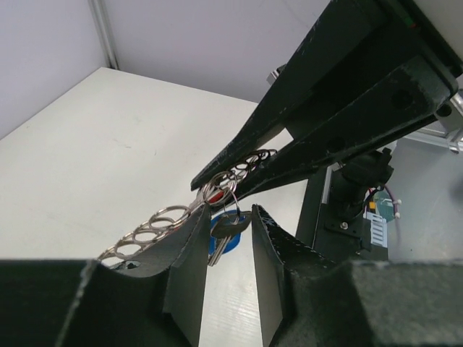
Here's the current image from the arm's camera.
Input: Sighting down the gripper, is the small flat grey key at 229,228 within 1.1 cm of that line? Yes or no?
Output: No
